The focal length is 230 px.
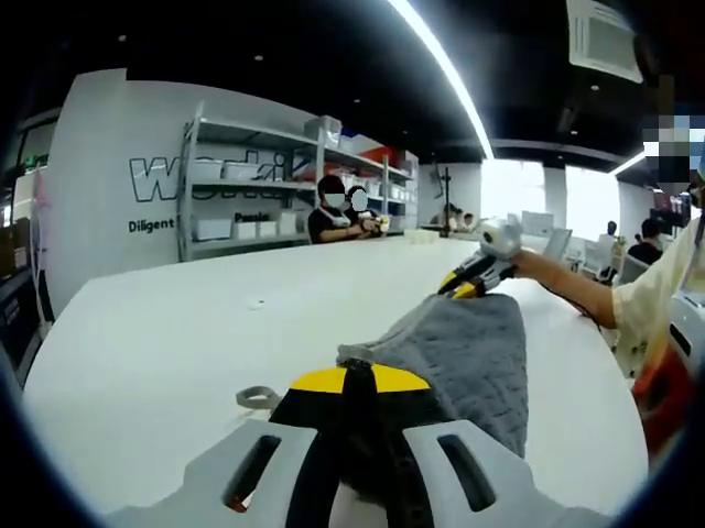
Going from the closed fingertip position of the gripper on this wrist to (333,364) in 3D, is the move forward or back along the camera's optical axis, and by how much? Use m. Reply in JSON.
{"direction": "forward", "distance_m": 0.110}

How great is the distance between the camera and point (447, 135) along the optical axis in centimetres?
422.4

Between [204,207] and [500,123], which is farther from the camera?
[500,123]

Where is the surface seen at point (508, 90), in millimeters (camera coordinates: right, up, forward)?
(2233, 2568, 2172)

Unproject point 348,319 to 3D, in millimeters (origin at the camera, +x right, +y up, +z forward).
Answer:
(-13, -84, 350)

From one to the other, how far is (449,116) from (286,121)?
9.069 ft

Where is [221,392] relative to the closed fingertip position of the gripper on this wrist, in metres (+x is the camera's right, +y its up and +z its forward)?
(-0.123, -0.068, 0.043)

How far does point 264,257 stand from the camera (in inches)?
33.79

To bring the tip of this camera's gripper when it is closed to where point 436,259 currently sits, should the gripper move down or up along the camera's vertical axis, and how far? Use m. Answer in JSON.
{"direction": "up", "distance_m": 0.073}

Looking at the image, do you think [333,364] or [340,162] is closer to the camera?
[333,364]

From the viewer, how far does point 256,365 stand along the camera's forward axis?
218 millimetres

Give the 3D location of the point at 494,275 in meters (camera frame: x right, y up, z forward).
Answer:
(0.238, -0.019, 0.358)

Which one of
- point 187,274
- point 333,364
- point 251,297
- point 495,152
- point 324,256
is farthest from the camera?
point 495,152

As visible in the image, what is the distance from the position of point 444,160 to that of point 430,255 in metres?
5.618

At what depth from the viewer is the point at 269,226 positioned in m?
2.472

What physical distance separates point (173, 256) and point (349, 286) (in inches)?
91.56

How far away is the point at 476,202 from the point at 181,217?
609.8 cm

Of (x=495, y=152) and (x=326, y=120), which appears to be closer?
(x=326, y=120)

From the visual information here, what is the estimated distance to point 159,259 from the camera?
1741 millimetres

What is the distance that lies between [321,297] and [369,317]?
0.408 ft

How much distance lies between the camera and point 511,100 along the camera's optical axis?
241.0 centimetres

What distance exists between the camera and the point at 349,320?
34.7 cm

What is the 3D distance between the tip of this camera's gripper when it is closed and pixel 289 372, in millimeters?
127

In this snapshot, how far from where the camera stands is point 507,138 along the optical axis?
3.883 meters

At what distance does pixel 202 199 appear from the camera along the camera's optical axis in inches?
80.90

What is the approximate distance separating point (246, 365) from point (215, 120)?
2.193 m

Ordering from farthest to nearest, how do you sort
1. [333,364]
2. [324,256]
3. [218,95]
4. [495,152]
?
[495,152] > [218,95] > [324,256] > [333,364]
